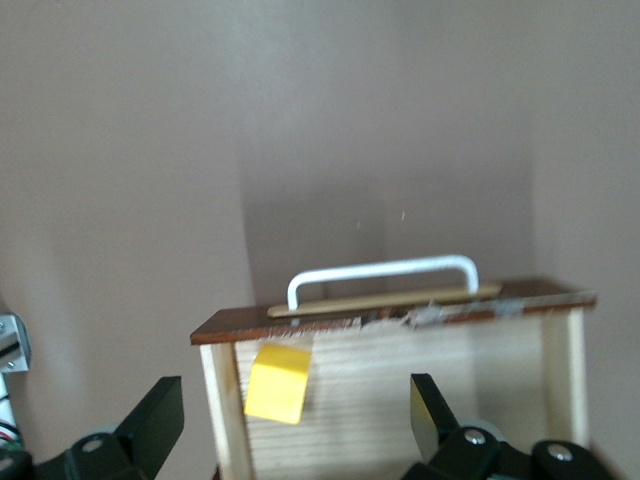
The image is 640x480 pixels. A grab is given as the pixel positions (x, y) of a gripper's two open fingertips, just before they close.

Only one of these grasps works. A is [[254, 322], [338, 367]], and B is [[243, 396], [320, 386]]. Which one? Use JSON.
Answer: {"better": "B", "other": "slips"}

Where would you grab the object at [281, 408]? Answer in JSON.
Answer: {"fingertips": [[243, 370], [317, 384]]}

